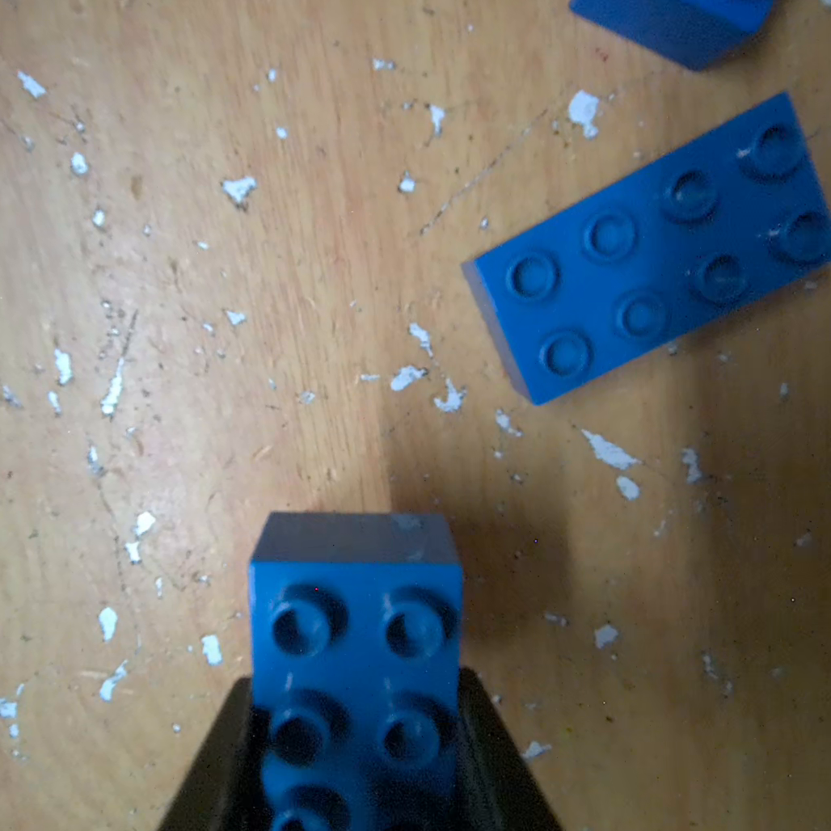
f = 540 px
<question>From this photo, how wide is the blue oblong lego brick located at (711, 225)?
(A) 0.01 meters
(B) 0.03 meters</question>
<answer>(B) 0.03 meters</answer>
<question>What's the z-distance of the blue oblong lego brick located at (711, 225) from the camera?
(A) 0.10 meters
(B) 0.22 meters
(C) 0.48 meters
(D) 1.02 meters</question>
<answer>(A) 0.10 meters</answer>
